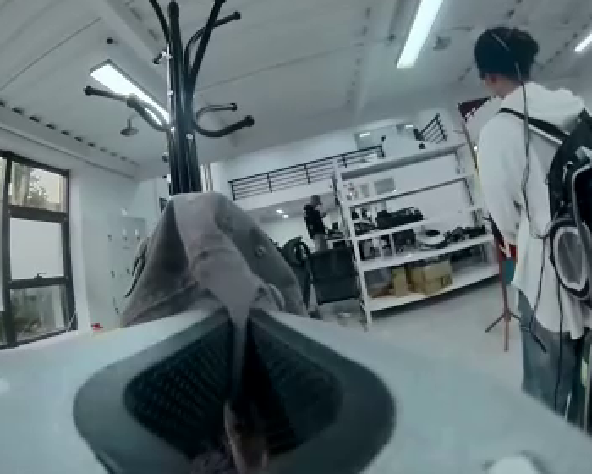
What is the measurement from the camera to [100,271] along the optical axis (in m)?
2.53

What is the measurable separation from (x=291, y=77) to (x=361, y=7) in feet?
3.46

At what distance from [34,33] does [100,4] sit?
0.71 m

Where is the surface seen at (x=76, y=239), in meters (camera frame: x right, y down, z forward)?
(-2.702, 0.162, 2.519)

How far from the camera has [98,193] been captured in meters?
2.83

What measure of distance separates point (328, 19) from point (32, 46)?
2.50m

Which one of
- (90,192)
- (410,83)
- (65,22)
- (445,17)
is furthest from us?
(410,83)

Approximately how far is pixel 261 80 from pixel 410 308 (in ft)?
10.37

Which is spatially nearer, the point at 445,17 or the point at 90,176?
the point at 445,17

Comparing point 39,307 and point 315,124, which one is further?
point 315,124

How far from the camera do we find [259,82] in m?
2.41

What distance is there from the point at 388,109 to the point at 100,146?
4.20 meters

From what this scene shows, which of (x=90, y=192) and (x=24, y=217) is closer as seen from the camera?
(x=24, y=217)

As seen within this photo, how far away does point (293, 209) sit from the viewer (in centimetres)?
623.1

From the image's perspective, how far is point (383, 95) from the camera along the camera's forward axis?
330.3cm

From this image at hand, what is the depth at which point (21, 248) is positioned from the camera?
6.217ft

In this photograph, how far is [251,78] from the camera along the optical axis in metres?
2.31

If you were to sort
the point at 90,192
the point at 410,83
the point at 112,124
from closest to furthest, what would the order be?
1. the point at 112,124
2. the point at 90,192
3. the point at 410,83

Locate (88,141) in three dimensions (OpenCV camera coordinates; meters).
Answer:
(-2.671, -1.148, 2.463)

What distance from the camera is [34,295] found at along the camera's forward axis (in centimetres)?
206.9

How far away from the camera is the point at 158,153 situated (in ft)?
11.09

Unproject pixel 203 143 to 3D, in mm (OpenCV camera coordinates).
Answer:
(-1312, -1334, 3327)

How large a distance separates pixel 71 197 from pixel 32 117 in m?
1.18
